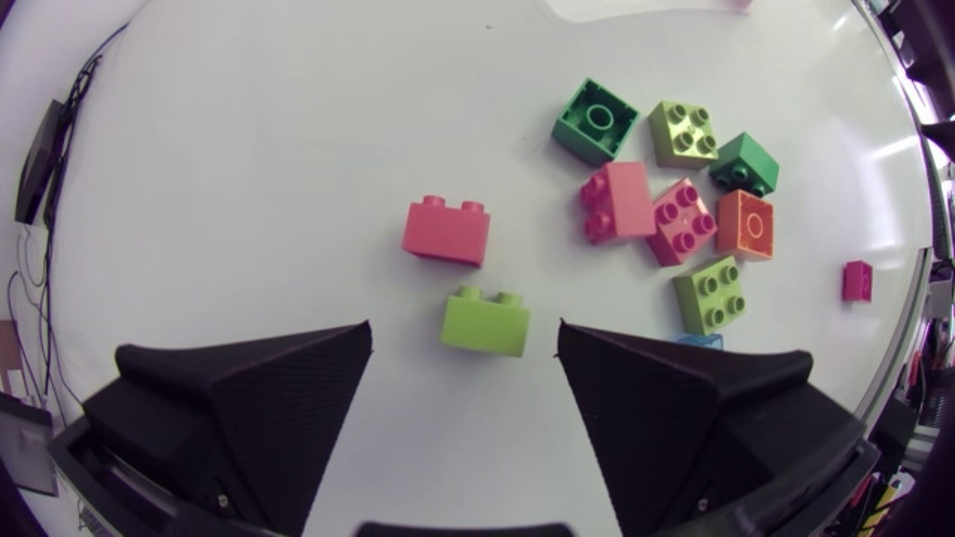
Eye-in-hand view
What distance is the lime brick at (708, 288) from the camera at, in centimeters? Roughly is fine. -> Its depth is about 13 cm.
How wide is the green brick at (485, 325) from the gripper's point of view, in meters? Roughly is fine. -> Maybe 0.02 m.
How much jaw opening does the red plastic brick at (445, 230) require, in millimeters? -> I'd estimate 19 mm.
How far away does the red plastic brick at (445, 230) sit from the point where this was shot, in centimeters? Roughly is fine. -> Roughly 13 cm from the viewpoint.
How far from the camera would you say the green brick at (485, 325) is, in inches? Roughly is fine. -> Maybe 5 in.
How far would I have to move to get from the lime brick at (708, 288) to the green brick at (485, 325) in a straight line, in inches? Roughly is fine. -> Approximately 4 in.
